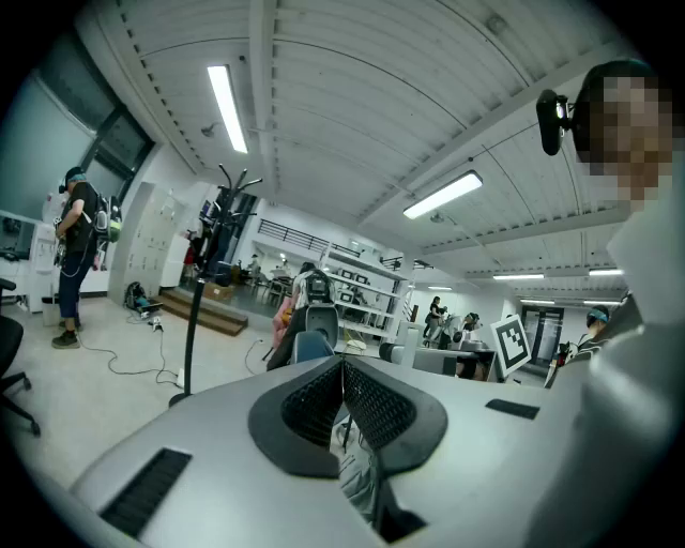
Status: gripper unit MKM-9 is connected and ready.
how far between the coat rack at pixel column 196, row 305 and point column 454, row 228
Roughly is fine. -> 3.2 m.
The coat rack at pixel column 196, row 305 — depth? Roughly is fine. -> 0.8 m.
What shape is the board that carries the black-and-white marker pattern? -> Square
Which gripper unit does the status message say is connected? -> The connected gripper unit is MKM-9.
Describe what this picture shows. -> A fisheye view over a grey gripper with black textured fingers shows a bright workshop-like room where several people, some wearing backpacks and headgear, are standing or sitting among desks, shelves and a coat rack.
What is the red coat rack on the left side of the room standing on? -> The coat rack is black, not red, and it stands on the pale floor.
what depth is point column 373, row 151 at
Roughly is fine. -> 1.7 m.
